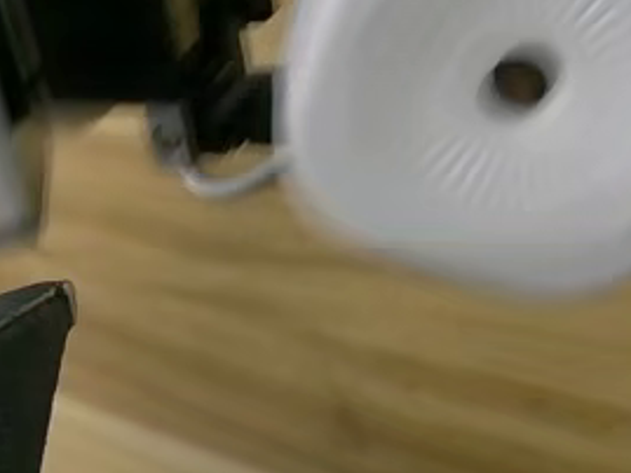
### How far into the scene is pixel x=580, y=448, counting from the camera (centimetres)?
~30.5 cm.

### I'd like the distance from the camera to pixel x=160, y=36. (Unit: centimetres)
~16.4 cm.

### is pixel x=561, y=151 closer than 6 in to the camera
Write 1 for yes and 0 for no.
1

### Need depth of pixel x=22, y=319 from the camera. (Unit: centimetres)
~9.1 cm.

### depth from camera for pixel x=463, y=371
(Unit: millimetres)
~342 mm.

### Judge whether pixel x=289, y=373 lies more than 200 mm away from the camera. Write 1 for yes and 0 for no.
1

